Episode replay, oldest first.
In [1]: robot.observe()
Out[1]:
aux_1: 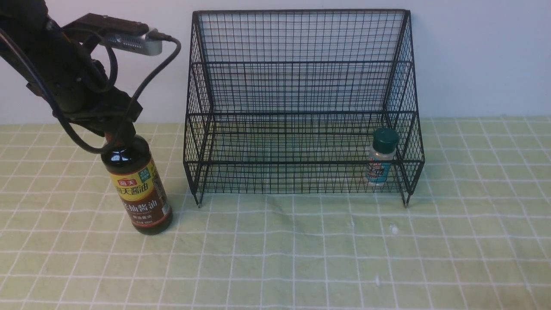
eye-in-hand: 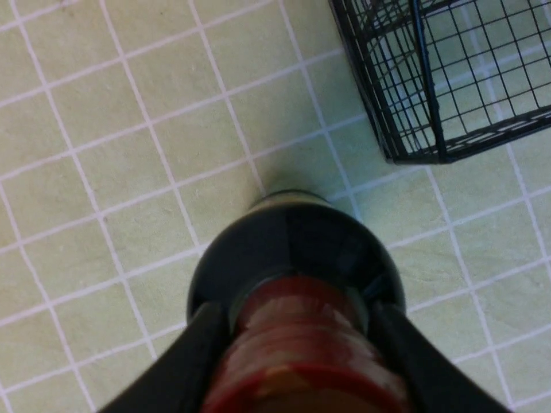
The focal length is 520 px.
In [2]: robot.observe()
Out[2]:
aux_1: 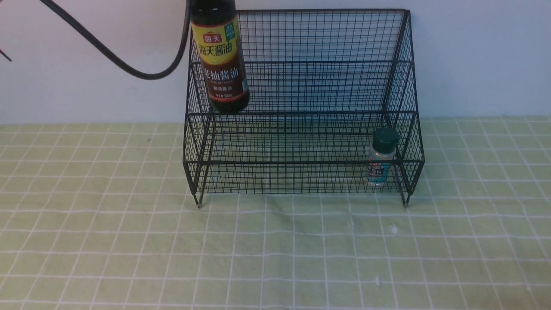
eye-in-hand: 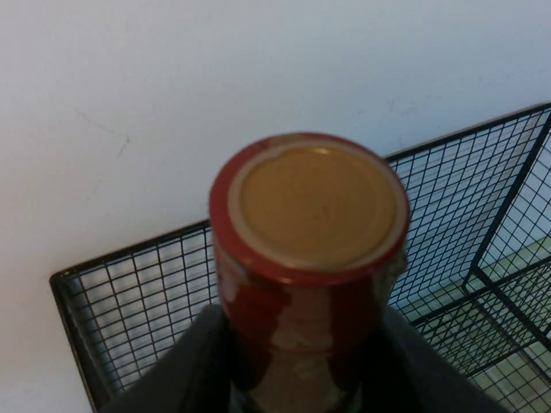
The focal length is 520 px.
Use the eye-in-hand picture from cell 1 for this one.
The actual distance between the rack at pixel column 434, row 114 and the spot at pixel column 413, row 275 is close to 6 inches.
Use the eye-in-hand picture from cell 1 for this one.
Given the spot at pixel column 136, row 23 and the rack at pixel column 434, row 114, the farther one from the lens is the spot at pixel column 136, row 23.
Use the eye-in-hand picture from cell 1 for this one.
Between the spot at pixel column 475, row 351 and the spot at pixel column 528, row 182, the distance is 4 inches.
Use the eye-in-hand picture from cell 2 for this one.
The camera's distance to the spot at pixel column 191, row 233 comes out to 11 inches.
